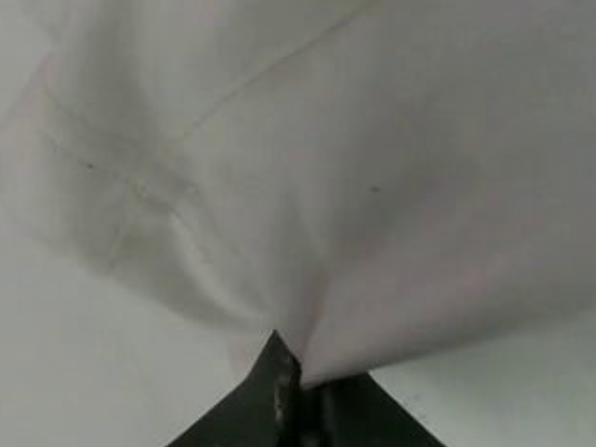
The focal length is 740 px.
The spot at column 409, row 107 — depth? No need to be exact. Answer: Roughly 0.11 m from the viewpoint.
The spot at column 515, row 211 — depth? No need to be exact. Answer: Roughly 0.11 m from the viewpoint.
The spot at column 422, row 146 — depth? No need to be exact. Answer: Roughly 0.12 m from the viewpoint.
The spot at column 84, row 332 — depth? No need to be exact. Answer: Roughly 0.20 m from the viewpoint.
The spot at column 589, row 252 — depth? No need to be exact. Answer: Roughly 0.11 m from the viewpoint.
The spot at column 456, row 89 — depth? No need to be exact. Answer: Roughly 0.11 m from the viewpoint.
